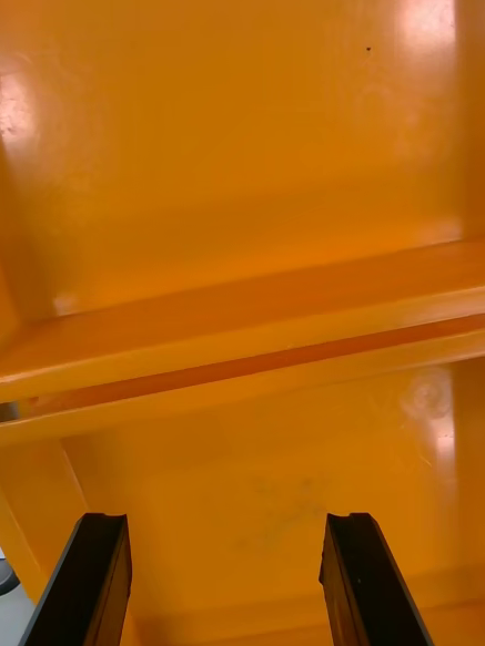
**Question:** What's the length of the vector from the surface at <317, 529> to the surface at <484, 395>? Report lengths in centimeters. Tell me briefly.
**Answer:** ~15.8 cm

**Question:** what depth is the surface at <484, 395> at
Report lengths in centimeters. Answer in a sentence.
**Answer:** That's 30.6 cm.

**Question:** distance camera the surface at <139, 557>
Report lengths in centimeters. Tell me briefly.
**Answer:** Around 34.2 cm.

**Question:** How much distance lies between the surface at <139, 557> and the surface at <107, 424>, point to point? Report lengths in centimeters. Tell me briefly.
**Answer:** Roughly 17.9 cm.

